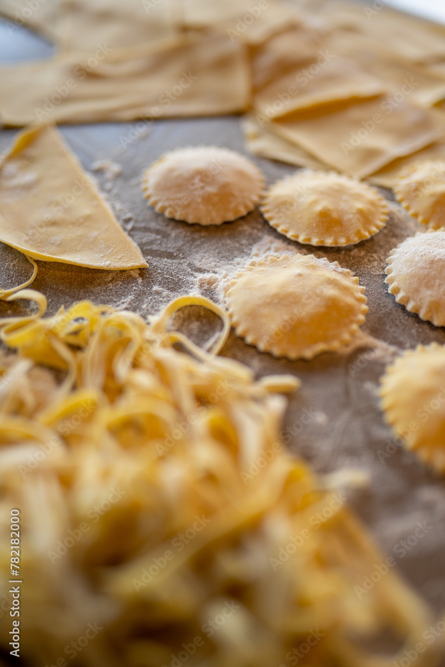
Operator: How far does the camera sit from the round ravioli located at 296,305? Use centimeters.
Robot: about 33 cm
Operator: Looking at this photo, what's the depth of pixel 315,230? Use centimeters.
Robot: about 37 cm
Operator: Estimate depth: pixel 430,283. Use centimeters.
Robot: about 34 cm
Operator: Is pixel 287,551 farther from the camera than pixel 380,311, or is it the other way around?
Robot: pixel 380,311
